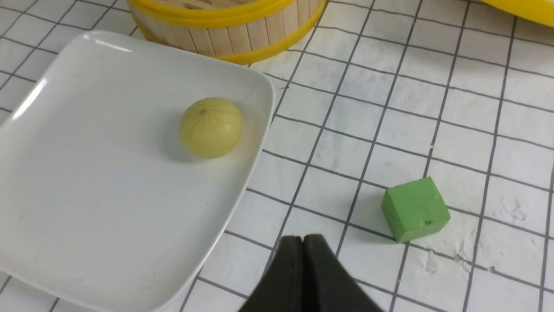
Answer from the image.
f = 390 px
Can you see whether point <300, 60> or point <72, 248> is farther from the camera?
point <300, 60>
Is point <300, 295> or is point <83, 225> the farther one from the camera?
point <83, 225>
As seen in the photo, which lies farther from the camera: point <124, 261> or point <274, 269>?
point <124, 261>
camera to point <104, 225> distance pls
around 32.4 centimetres
